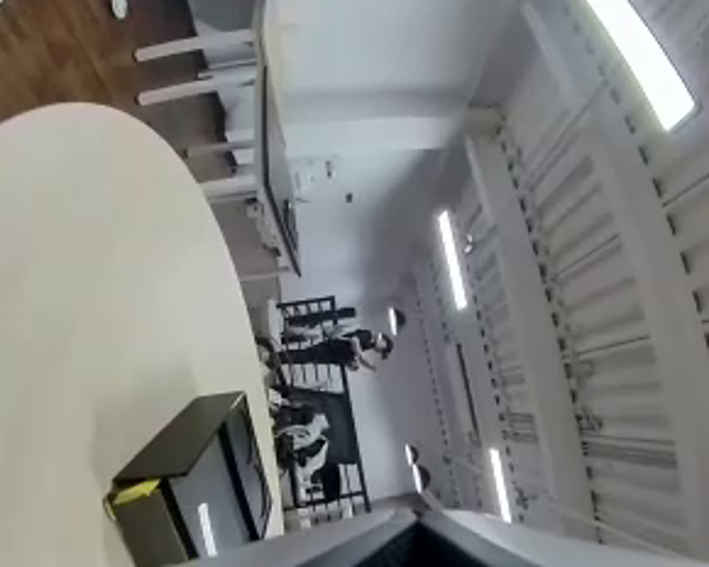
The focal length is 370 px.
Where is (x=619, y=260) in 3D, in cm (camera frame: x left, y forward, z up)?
(-179.8, 212.8, 19.8)

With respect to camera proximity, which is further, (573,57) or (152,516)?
(573,57)

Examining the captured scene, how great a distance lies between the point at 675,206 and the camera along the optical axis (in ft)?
5.274

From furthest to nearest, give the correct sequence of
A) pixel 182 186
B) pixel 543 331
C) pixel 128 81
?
pixel 543 331
pixel 128 81
pixel 182 186

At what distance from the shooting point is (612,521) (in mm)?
2218

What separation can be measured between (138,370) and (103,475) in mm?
131

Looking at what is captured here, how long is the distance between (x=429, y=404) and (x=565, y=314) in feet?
8.127

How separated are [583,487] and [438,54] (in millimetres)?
4096

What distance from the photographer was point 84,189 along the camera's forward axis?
0.335m

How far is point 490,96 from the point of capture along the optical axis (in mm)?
3403

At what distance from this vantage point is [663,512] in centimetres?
168.5

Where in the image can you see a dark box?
[196, 477]

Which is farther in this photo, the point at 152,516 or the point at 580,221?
the point at 580,221

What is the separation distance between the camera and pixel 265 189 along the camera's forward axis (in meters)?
1.635

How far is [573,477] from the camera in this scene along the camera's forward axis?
2.581m

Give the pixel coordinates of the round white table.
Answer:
[18,348]

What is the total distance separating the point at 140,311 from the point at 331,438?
4.682 ft

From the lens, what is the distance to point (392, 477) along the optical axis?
436.4cm

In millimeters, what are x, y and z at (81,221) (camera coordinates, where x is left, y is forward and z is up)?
(267, 328, 65)
